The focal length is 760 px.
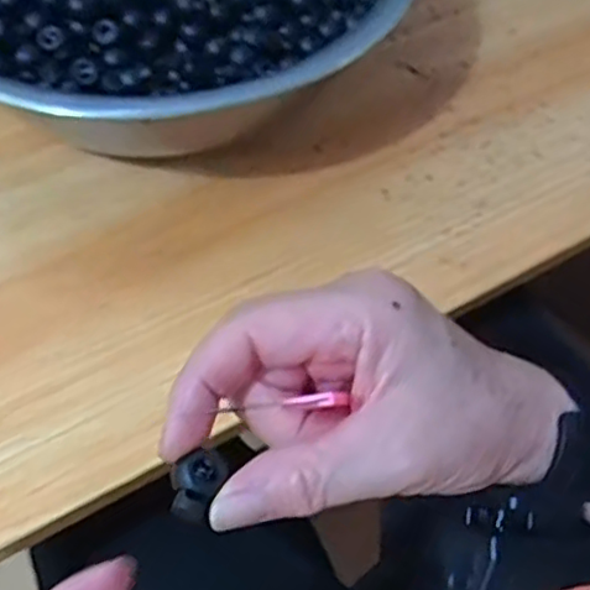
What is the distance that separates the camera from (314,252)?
45.6 cm

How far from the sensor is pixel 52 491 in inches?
14.58

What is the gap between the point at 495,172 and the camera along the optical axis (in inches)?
19.49

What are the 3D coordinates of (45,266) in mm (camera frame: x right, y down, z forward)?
(-144, -15, 444)

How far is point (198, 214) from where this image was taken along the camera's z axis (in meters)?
0.469

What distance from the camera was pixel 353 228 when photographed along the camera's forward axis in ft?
1.544

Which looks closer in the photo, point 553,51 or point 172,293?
point 172,293

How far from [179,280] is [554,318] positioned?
2.325 feet

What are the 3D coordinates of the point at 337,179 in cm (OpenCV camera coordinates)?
(2.8, -7.3, 49.6)

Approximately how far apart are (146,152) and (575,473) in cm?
33.0

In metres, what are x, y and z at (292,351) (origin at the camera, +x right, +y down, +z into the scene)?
(-0.001, 0.018, 0.240)

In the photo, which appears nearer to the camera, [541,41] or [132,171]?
[132,171]

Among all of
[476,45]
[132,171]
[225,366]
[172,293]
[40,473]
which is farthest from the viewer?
[476,45]

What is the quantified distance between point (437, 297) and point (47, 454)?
0.233 m

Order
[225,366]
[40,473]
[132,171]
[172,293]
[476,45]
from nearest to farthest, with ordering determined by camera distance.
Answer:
[225,366], [40,473], [172,293], [132,171], [476,45]

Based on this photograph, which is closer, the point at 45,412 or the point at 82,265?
the point at 45,412

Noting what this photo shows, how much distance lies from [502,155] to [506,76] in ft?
0.255

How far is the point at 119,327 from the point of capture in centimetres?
42.4

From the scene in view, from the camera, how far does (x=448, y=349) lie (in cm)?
24.7

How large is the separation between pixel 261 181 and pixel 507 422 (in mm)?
278

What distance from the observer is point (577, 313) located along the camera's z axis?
0.991m

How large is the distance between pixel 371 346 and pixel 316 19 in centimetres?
30.8

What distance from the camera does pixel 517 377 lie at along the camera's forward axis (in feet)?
0.868
